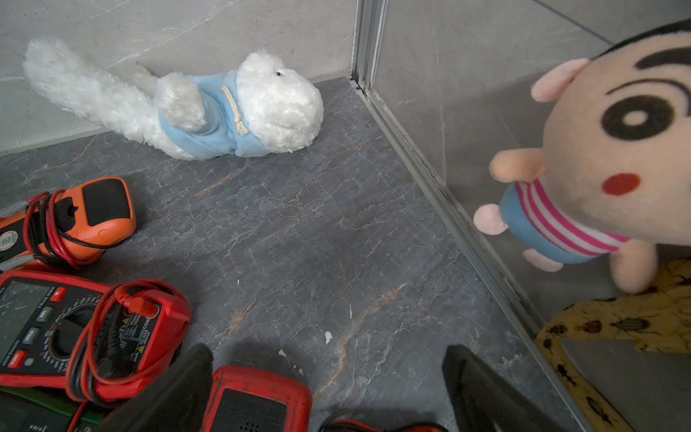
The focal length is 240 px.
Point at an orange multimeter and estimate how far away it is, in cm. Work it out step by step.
Position in the image: (75, 222)
Endpoints: (54, 192), (73, 268)
Size in the image = √((73 − 54)² + (268 − 192)²) = 78 px
True size ≈ 8.1 cm
Depth = focal length × true size ÷ size in the image = 240 × 8.1 ÷ 78 = 24.9 cm
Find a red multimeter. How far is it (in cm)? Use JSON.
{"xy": [51, 306], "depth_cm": 20.4}
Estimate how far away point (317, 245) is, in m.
0.292
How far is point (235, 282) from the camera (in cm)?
26.9
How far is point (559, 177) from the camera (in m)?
0.156
